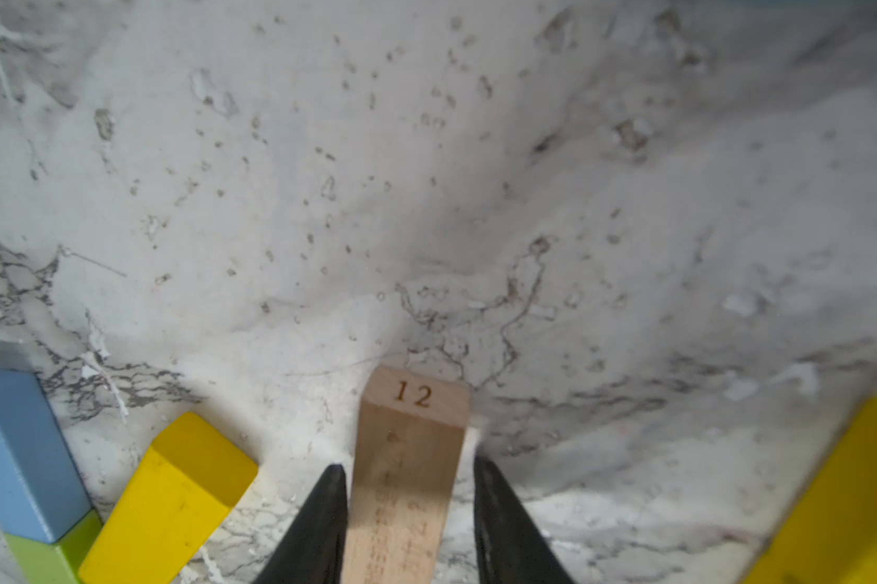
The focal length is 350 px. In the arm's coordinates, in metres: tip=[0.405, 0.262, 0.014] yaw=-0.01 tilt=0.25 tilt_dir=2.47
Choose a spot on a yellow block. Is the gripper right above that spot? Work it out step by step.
Yellow block: pixel (193, 477)
Where the gripper would land: (402, 486)
Offset right in the picture ≈ -0.061 m
Offset up in the picture ≈ -0.003 m
Picture right, in the arm's axes = (cos(yaw), sin(yaw)) = (cos(-0.01), sin(-0.01)) = (1.000, -0.010)
Picture up, in the arm's axes = (-sin(yaw), cos(yaw)) = (0.010, 1.000)
Move = offset right · picture right + offset up · picture up = -0.061 · (1.000, -0.010) + (-0.003) · (0.010, 1.000) = (-0.061, -0.002) m
Target = tip + move = (0.405, 0.262) + (-0.061, -0.002) = (0.344, 0.260) m
Distance to move = √((-0.061)² + (-0.002)²) = 0.061 m
Lined up (within 0.02 m)? 0.061 ≥ 0.02, so no
